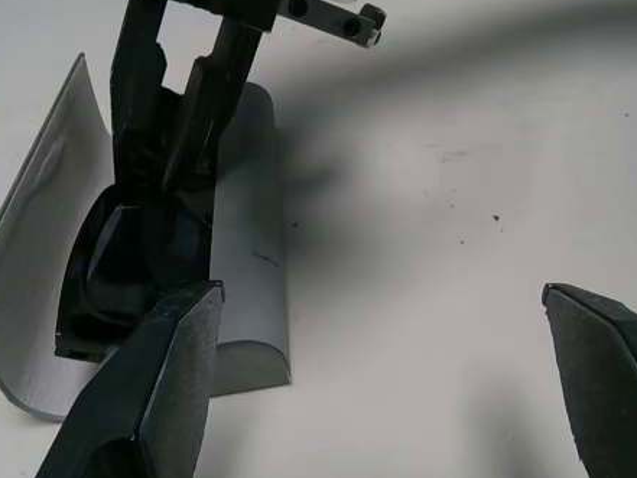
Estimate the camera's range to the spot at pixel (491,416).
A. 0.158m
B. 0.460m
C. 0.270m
A
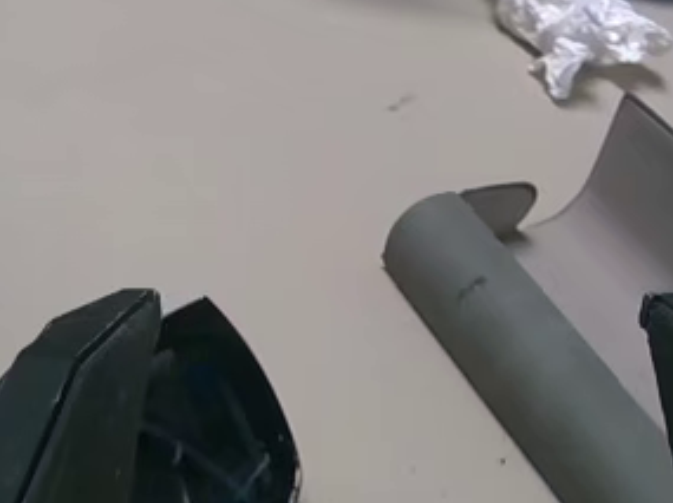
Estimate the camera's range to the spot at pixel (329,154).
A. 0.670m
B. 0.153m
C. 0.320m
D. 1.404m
C
